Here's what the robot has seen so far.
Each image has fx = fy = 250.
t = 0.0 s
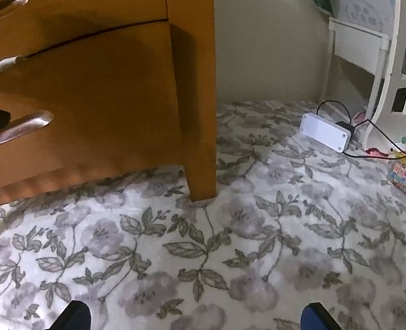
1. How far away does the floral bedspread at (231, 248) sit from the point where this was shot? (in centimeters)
33.3 centimetres.
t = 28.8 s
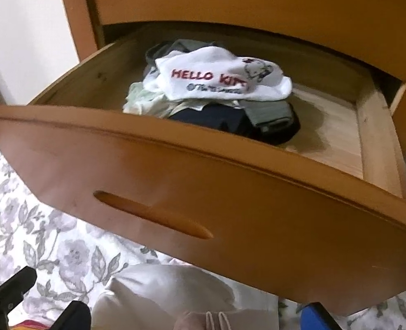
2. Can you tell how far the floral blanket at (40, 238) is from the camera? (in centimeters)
36.5 centimetres.
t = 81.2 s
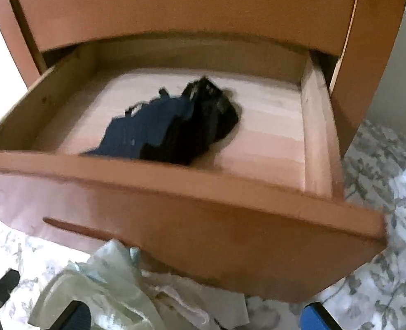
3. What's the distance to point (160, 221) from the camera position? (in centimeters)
13.6 centimetres.
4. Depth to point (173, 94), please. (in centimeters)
34.0 centimetres.
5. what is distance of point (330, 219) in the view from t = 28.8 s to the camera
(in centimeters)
10.9 centimetres.
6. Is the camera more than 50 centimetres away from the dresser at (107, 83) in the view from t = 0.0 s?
Nope.
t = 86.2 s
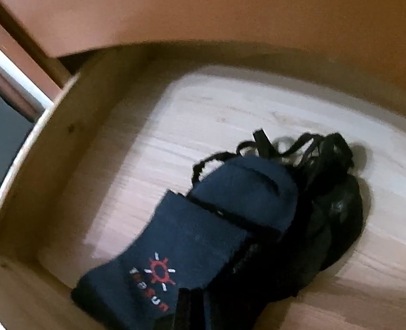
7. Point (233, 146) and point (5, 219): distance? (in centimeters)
21.6 centimetres.
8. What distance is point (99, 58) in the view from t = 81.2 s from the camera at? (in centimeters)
40.2 centimetres.
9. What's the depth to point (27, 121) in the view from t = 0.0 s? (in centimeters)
24.1 centimetres.
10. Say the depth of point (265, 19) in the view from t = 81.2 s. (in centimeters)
21.6 centimetres.
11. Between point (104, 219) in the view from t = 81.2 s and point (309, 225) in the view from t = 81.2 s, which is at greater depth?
Point (104, 219) in the view from t = 81.2 s.
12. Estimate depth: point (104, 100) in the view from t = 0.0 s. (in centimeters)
26.3 centimetres.
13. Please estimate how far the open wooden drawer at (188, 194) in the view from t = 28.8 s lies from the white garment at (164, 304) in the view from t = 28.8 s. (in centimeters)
14.7 centimetres.
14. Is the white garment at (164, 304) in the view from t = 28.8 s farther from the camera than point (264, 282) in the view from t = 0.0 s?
Nope.
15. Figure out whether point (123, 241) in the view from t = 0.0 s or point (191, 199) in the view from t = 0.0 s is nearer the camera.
Point (123, 241) in the view from t = 0.0 s.
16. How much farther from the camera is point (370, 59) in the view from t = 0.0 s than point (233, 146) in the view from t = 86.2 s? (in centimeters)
29.9 centimetres.
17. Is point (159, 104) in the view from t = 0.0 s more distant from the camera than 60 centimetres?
Nope.
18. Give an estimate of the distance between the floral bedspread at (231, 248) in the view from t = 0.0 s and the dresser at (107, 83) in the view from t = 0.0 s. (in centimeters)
26.1 centimetres.
